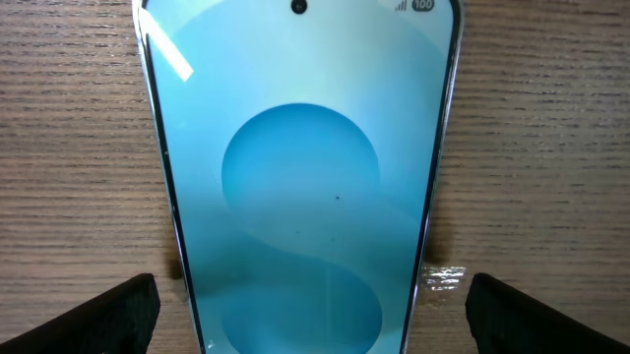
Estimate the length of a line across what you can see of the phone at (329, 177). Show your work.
Actual span ≈ 7.3 cm
Edge pixels: (164, 177), (436, 177)
Span in pixels = 436 − 164 = 272 px
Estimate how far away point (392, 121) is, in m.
0.08
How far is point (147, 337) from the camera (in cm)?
8.9
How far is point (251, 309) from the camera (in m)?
0.10
